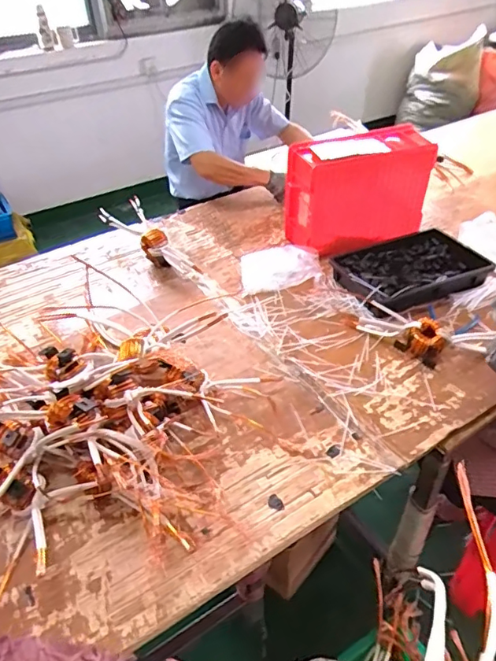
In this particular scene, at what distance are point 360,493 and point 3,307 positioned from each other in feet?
3.359

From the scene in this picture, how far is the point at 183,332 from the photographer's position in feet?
3.606

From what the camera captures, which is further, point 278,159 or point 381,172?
point 278,159

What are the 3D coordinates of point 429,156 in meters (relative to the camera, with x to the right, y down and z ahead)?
(0.505, -0.486, 1.414)

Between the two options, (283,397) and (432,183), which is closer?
(283,397)

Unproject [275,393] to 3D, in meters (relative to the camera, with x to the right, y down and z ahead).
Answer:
(0.057, 0.134, 1.055)

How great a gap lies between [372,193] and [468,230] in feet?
0.946

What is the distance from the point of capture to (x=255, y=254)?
1489mm

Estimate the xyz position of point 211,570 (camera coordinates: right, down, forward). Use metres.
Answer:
(-0.057, 0.377, 0.774)

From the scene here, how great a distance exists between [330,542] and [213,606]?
15.86 inches

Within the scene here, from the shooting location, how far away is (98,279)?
143.3 centimetres

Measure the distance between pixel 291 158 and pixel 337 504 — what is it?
3.013ft

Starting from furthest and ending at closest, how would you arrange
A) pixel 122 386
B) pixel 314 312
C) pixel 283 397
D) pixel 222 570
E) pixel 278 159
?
pixel 278 159, pixel 314 312, pixel 283 397, pixel 122 386, pixel 222 570

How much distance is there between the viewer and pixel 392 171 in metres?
1.388

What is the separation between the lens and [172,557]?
791 millimetres

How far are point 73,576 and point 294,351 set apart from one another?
0.645 meters

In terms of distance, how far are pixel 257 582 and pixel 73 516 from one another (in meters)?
0.589

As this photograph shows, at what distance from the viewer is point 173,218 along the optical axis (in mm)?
1695

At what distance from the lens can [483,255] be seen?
1.427m

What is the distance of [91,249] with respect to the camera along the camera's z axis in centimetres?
157.6

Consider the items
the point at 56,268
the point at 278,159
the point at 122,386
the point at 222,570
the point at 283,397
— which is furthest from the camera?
the point at 278,159

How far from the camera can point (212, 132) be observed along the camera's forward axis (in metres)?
1.772

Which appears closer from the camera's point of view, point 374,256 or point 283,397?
point 283,397
